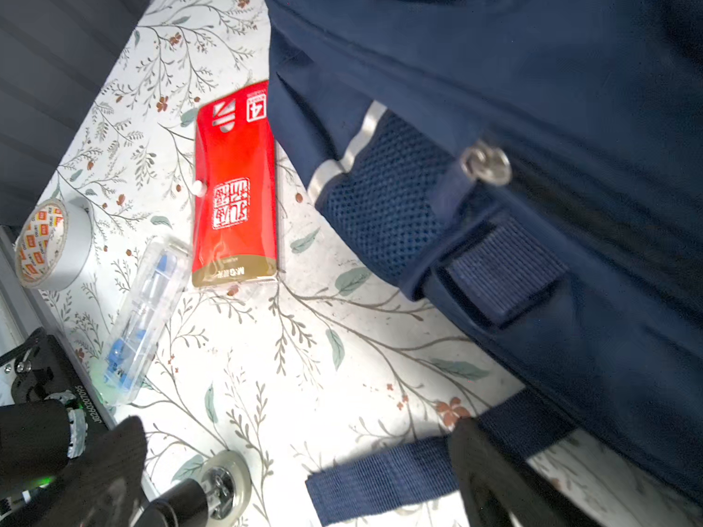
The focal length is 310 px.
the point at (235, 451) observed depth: 209 mm
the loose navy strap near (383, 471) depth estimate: 174 mm
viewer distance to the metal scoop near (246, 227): not in this picture
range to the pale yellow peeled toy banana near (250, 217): not in view
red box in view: yes
